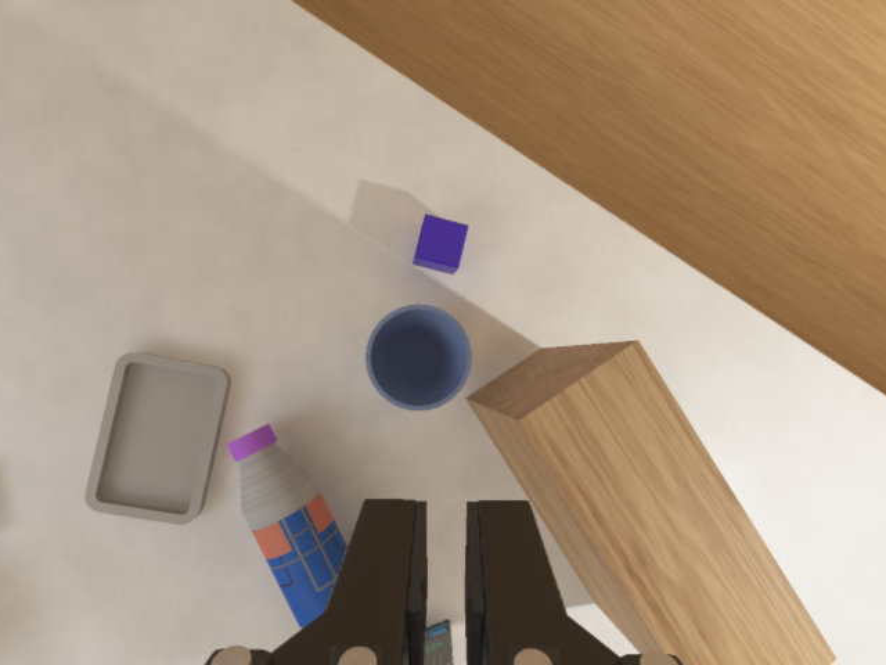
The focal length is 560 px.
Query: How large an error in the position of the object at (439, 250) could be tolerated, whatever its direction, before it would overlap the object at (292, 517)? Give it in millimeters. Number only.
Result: 152
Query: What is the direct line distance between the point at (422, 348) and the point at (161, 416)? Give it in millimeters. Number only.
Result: 191
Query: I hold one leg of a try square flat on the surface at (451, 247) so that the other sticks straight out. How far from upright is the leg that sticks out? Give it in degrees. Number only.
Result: 0
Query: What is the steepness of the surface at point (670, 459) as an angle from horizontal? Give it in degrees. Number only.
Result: 0
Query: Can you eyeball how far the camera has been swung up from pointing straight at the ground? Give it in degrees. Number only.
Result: 7
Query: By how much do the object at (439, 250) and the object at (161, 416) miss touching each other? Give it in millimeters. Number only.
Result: 156
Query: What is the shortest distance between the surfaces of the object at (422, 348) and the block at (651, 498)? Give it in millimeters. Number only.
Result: 18
